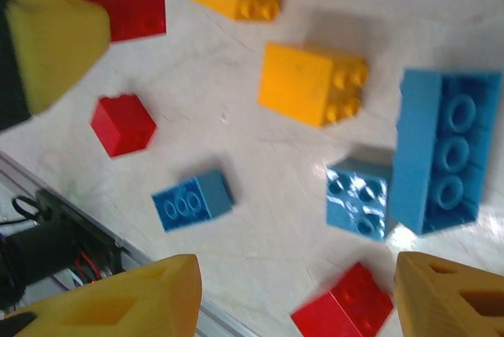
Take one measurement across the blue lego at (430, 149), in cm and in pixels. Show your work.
True size ≈ 3.6 cm
Opposite edges: (397, 146), (488, 155)
Size in the image = √((488 - 397)² + (155 - 146)²) = 91 px
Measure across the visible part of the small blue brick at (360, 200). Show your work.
True size ≈ 3.6 cm
Opposite edges: (360, 161), (360, 234)
Size in the image = 234 - 161 = 73 px
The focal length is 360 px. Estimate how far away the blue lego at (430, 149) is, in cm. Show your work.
Distance = focal length × true size / size in the image = 360 × 3.6 / 91 = 14.2 cm
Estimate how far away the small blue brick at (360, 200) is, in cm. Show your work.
Distance = focal length × true size / size in the image = 360 × 3.6 / 73 = 17.8 cm
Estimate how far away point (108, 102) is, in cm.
28.3
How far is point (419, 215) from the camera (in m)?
0.139
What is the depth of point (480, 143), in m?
0.143
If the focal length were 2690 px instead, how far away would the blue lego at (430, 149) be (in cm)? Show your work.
Distance = focal length × true size / size in the image = 2690 × 3.6 / 91 = 106.4 cm
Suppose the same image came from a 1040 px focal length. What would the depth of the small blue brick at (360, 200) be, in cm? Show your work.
Distance = focal length × true size / size in the image = 1040 × 3.6 / 73 = 51.3 cm
